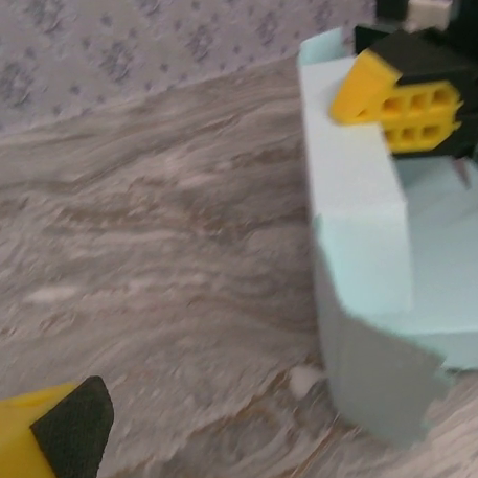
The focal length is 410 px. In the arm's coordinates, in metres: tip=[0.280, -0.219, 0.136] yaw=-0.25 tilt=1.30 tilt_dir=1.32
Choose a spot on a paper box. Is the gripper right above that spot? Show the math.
Paper box: pixel (363, 241)
Going straight down, the gripper lands: below the image
Error right in the image: about 0.025 m
Error up in the image: about 0.086 m
Image right, in the arm's axes = (cos(yaw), sin(yaw)) = (cos(-0.25), sin(-0.25)) = (0.969, -0.247)
Image up, in the arm's axes = (-sin(yaw), cos(yaw)) = (0.247, 0.969)
Move = error right * image right + error up * image up = 0.025 * (0.969, -0.247) + 0.086 * (0.247, 0.969) = (0.045, 0.077) m
New position = tip + move = (0.280, -0.219) + (0.045, 0.077) = (0.325, -0.142) m
Length of the move = sqrt(0.045^2 + 0.077^2) = 0.089 m
Lined up (within 0.02 m)? 0.089 >= 0.02, so no
